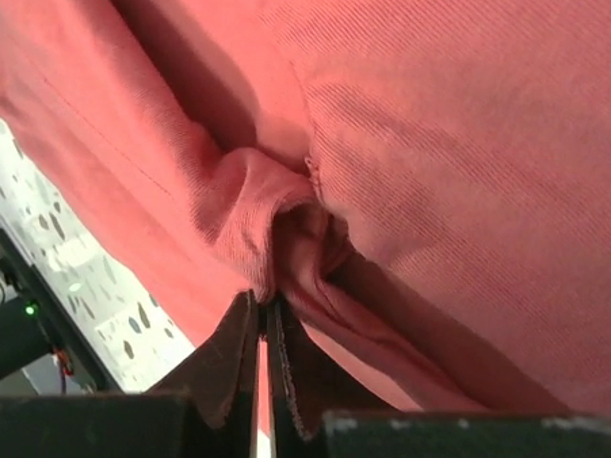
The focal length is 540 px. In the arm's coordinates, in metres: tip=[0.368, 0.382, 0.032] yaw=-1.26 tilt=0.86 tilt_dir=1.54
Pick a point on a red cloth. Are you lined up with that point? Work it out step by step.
Red cloth: at (401, 117)
Going straight down, the gripper lands at: (284, 289)
Gap right in the picture ≈ 0.029 m
Gap up in the picture ≈ 0.061 m
Picture right, in the arm's axes = (cos(yaw), sin(yaw)) = (cos(-1.26), sin(-1.26)) = (0.306, -0.952)
Picture up, in the arm's axes = (-sin(yaw), cos(yaw)) = (0.952, 0.306)
Move = gap right · picture right + gap up · picture up = 0.029 · (0.306, -0.952) + 0.061 · (0.952, 0.306) = (0.067, -0.009) m
Goal = tip + move = (0.368, 0.382) + (0.067, -0.009) = (0.435, 0.373) m
Distance to move = √(0.067² + (-0.009)²) = 0.068 m
Lined up (within 0.02 m)? 0.068 ≥ 0.02, so no
